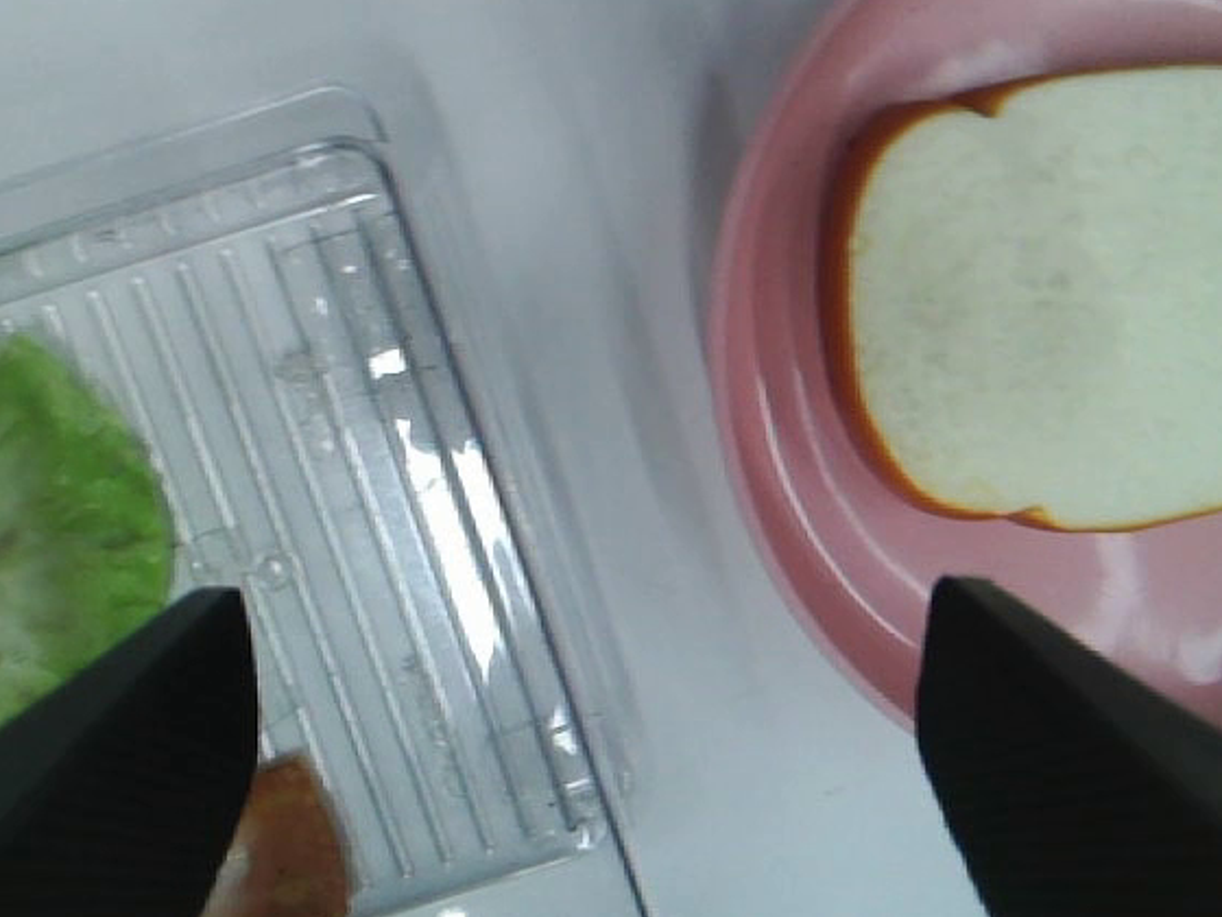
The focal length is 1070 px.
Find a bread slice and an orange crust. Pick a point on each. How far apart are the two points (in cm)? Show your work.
Bread slice: pixel (1057, 249), depth ~ 23.7 cm
Orange crust: pixel (985, 101), depth ~ 23.9 cm
Offset in the image plane ~ 3.6 cm
Depth offset = 23.9 - 23.7 = 0.2 cm
Straight-line distance = sqrt(offset in the image plane**2 + depth offset**2) = sqrt(3.6**2 + 0.2**2) = 3.6 cm
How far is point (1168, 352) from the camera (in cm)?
23.9
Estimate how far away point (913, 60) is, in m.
0.25
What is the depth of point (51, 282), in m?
0.26
